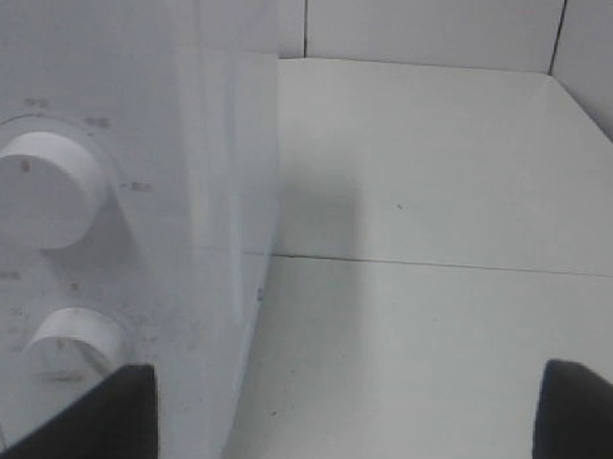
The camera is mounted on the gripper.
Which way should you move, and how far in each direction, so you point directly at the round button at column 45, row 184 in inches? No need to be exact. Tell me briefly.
Move 4in left and 0in up.
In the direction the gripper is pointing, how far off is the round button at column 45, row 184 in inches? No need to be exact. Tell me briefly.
4in more.
